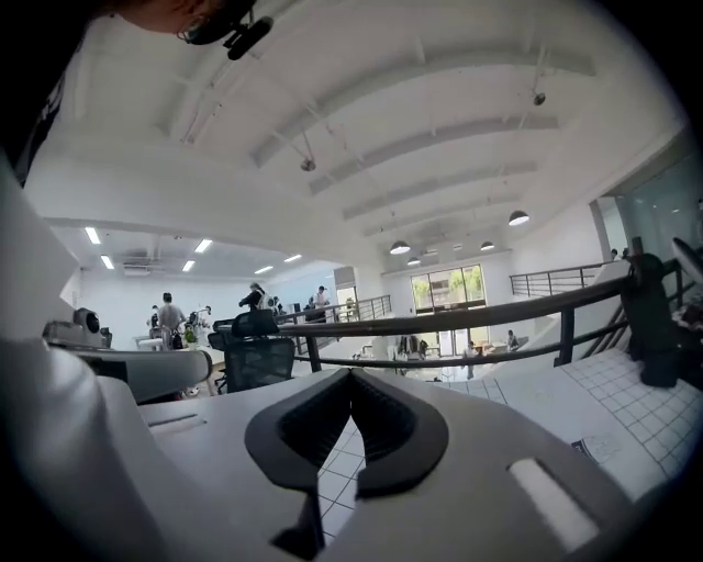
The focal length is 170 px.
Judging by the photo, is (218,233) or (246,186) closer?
(218,233)

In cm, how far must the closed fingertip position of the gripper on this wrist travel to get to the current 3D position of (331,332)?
85.2

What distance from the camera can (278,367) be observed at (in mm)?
906

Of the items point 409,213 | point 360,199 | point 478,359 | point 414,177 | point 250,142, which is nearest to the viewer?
point 478,359

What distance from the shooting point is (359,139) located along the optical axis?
234.3 centimetres

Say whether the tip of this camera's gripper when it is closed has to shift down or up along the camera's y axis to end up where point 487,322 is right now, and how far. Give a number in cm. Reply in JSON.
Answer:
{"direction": "down", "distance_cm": 11.0}

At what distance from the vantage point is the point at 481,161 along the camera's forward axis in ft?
8.92

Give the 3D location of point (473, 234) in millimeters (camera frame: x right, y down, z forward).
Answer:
(4500, -1821, 5199)

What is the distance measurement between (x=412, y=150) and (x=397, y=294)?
502.8 cm

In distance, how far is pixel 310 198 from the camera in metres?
3.54

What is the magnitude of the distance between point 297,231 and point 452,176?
3984mm

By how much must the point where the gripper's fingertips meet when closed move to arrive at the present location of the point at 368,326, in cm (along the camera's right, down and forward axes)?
(8.9, 16.5, 71.2)

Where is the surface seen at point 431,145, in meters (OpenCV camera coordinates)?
(1.428, -2.507, 2.321)

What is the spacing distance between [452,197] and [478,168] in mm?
1098

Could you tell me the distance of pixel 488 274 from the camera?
5172mm

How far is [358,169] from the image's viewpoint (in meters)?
2.96

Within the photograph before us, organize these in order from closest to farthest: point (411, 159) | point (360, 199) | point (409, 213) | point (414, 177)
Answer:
point (411, 159)
point (414, 177)
point (360, 199)
point (409, 213)

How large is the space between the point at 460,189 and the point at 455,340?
5.22 meters

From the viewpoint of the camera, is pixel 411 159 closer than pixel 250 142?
No

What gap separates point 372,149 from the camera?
260.5 centimetres

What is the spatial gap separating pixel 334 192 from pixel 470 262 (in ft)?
17.36

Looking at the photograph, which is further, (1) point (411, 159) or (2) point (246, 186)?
(1) point (411, 159)

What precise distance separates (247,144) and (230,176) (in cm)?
58.0

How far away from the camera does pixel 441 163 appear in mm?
2925

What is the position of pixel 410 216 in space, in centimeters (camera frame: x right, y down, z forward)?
(187.4, -216.0, 498.6)

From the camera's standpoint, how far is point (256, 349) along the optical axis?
0.96 metres

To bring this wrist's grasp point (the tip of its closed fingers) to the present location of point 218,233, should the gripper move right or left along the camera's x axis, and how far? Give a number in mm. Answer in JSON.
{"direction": "left", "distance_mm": 1839}
